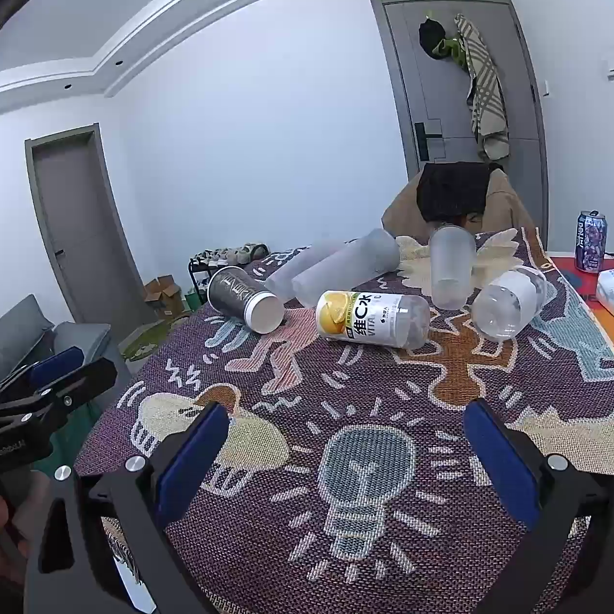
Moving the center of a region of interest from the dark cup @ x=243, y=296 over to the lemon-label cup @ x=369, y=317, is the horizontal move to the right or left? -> right
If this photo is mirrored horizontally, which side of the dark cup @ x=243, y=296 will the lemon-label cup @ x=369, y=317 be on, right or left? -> left
